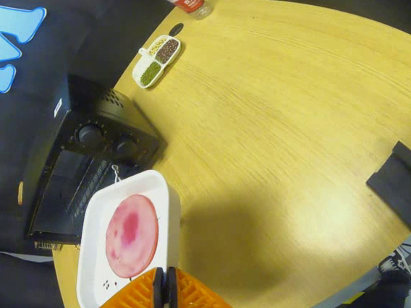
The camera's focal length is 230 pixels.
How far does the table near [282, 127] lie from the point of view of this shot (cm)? 26.9 cm
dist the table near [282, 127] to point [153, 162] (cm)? 23.9 cm
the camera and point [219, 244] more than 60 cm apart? No
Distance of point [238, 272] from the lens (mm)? 230 mm
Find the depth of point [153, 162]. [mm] 410 mm
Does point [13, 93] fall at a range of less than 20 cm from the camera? No
